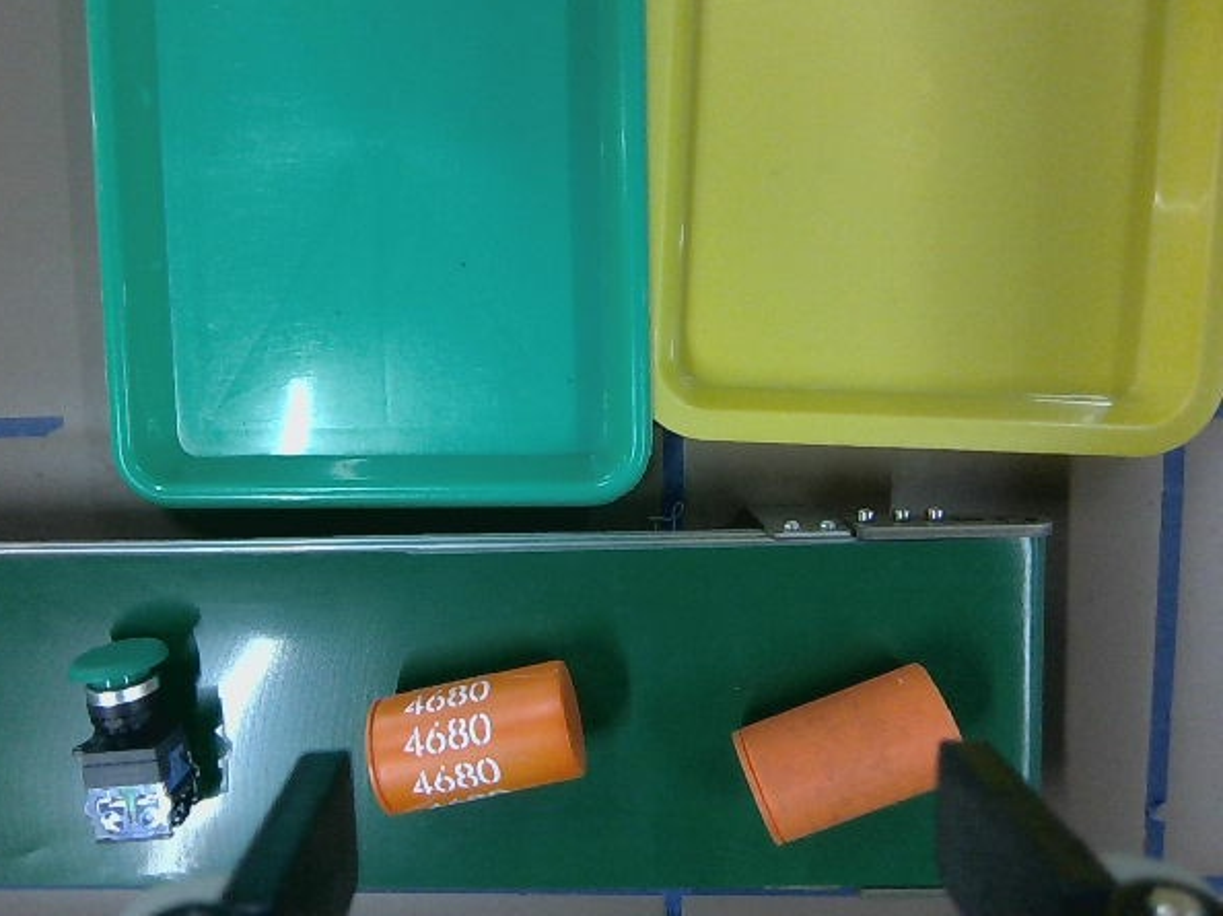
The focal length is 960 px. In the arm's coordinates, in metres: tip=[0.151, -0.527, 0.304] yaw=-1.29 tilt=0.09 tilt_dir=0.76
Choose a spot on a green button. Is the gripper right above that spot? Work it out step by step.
Green button: at (122, 663)
Where the gripper would land: (624, 544)
Gap right in the image ≈ -0.211 m
Gap up in the image ≈ -0.044 m
Image right, in the arm's axes = (cos(yaw), sin(yaw)) = (cos(-1.29), sin(-1.29)) = (0.277, -0.961)
Image up, in the arm's axes = (-sin(yaw), cos(yaw)) = (0.961, 0.277)
Move = gap right × image right + gap up × image up = -0.211 × (0.277, -0.961) + (-0.044) × (0.961, 0.277) = (-0.101, 0.191) m
Target = tip + move = (0.151, -0.527) + (-0.101, 0.191) = (0.050, -0.336) m
Distance to move = √((-0.101)² + 0.191²) = 0.216 m
Lined up (within 0.02 m)? 0.216 ≥ 0.02, so no
